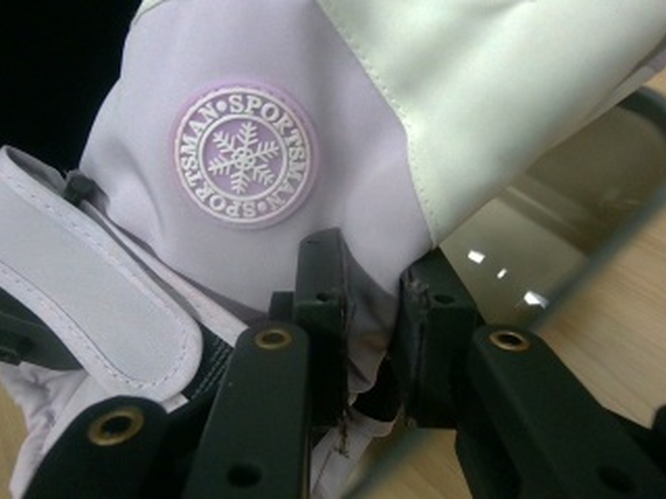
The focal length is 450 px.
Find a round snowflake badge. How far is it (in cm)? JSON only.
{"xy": [244, 152], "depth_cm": 9.0}
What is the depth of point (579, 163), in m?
0.239
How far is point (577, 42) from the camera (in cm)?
7.6
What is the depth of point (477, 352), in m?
0.071
